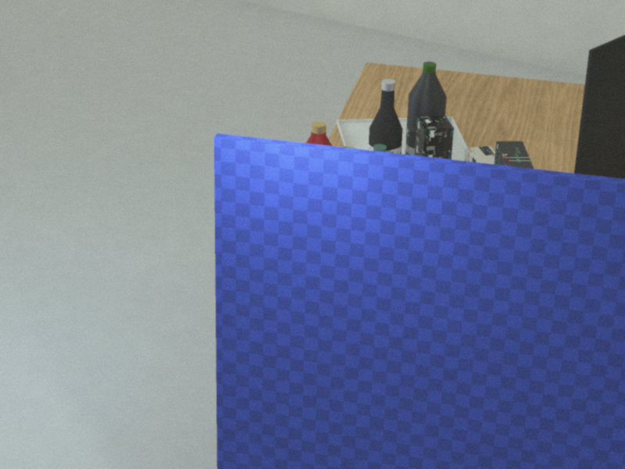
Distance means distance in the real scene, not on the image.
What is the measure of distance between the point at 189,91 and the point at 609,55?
2.833 metres

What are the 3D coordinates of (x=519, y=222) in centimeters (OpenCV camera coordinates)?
(35.9, -2.1, 249.5)

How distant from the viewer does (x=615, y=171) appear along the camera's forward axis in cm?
323.1

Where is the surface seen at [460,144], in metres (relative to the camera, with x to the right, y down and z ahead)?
(0.373, -0.225, 3.625)

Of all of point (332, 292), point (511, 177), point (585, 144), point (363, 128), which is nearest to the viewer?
point (511, 177)

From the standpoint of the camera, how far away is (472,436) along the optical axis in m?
2.724

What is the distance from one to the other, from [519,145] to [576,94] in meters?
0.932

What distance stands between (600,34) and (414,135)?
2683 mm

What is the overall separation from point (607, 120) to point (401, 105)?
2.739 feet

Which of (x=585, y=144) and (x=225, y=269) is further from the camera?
(x=585, y=144)

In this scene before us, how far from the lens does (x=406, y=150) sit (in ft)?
11.023

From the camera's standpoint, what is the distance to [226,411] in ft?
9.249

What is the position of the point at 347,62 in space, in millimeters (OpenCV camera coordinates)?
(144, -713, 5951)

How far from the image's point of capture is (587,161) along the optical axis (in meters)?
3.123

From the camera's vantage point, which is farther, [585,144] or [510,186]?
[585,144]

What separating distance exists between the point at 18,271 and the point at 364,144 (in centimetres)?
131.7

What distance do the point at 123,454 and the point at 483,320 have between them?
1317 mm

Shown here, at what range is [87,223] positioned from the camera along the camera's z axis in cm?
465.0

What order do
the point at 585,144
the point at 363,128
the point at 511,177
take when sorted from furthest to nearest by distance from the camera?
the point at 363,128 → the point at 585,144 → the point at 511,177

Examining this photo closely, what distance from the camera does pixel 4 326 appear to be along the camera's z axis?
409.6 centimetres

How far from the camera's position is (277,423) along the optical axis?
110.48 inches

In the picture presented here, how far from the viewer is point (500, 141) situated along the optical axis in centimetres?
309.1
